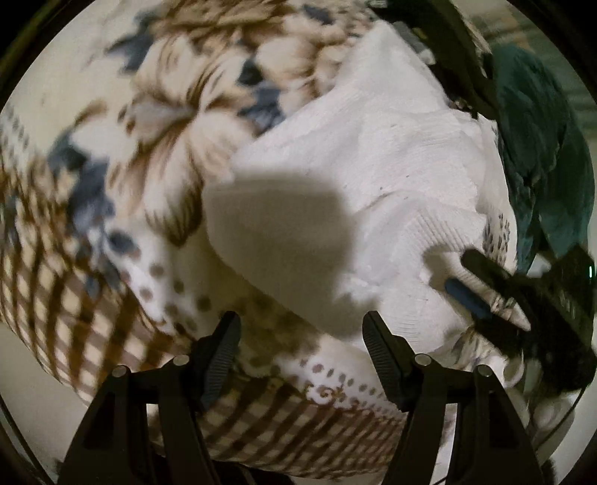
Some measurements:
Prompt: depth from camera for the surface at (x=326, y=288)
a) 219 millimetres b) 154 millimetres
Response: b

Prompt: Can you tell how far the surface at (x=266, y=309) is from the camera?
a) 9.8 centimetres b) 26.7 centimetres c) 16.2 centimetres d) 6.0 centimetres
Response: c

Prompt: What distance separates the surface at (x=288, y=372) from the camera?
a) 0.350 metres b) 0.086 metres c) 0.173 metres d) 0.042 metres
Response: c

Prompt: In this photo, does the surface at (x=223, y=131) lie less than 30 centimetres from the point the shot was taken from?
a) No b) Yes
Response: b

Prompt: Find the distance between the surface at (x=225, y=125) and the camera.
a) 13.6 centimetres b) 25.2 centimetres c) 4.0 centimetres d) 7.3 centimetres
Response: a

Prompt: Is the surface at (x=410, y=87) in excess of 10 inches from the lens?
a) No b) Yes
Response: a

